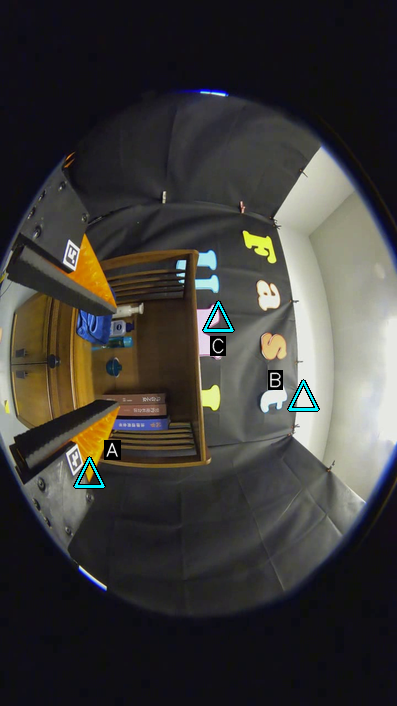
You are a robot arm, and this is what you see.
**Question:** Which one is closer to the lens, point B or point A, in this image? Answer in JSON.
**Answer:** {"result": "point A"}

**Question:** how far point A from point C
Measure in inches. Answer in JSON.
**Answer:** {"result_in": 44.6}

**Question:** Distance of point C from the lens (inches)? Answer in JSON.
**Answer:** {"result_in": 44.3}

